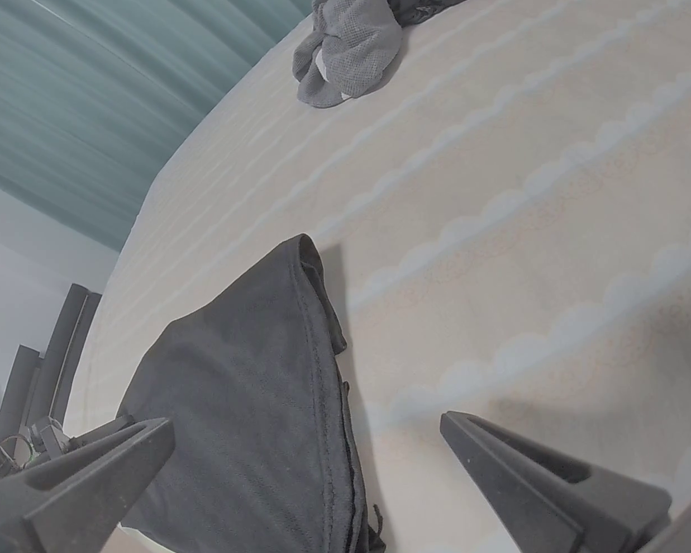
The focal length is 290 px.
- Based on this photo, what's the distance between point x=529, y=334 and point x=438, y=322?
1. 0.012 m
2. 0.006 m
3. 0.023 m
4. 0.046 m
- 4
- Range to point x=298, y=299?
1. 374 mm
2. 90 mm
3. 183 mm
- 3
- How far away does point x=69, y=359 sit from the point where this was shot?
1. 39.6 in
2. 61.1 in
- 2
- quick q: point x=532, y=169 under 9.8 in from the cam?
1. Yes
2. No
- 1
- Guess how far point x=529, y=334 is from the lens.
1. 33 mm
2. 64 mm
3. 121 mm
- 3
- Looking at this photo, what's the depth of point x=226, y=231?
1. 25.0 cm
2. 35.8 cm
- 2
